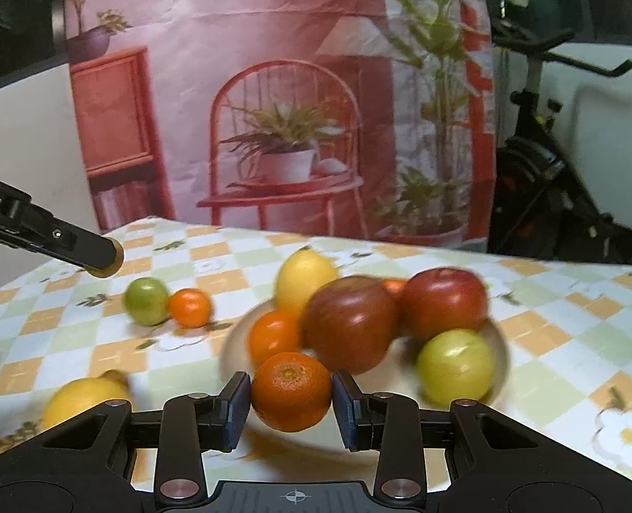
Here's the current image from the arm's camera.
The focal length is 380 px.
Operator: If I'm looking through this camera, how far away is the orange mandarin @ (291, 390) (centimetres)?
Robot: 12.9 centimetres
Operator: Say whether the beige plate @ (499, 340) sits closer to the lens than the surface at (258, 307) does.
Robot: Yes
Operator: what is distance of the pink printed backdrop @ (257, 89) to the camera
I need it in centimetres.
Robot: 87.6 centimetres
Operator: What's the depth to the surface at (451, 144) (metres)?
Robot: 1.092 metres
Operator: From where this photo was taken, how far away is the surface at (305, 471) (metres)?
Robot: 0.174 metres
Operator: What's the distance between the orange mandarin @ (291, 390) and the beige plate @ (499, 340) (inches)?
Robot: 6.4 inches
